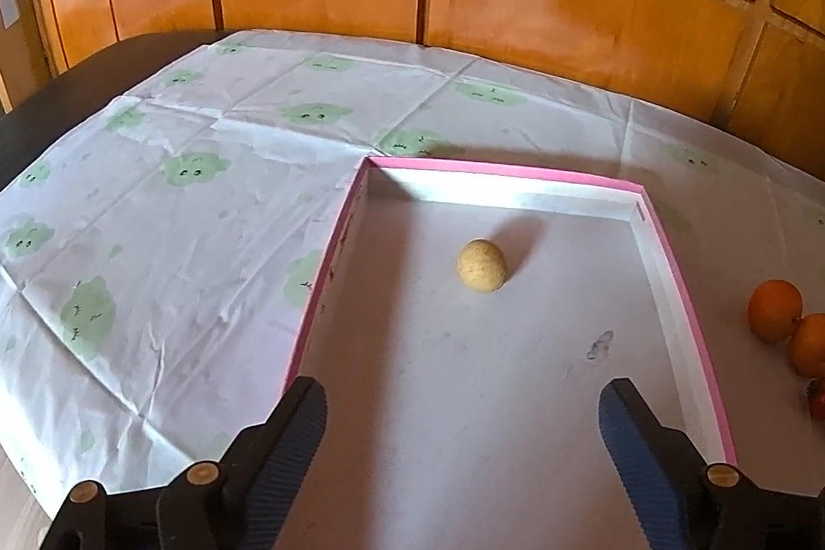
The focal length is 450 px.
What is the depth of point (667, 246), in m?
0.241
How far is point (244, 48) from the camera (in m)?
0.494
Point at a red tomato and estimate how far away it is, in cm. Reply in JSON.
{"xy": [823, 392], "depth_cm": 19.5}
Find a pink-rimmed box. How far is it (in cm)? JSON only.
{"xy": [462, 548], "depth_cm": 15.2}
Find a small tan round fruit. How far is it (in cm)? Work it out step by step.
Position in the image: (483, 268)
Opposite edges: (464, 247), (501, 285)
Size in the image = sqrt((501 - 464)**2 + (285 - 247)**2) = 53 px
True size ~ 2.7 cm
Distance = focal length * true size / size in the image = 450 * 2.7 / 53 = 22.9 cm
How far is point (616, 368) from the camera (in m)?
0.216
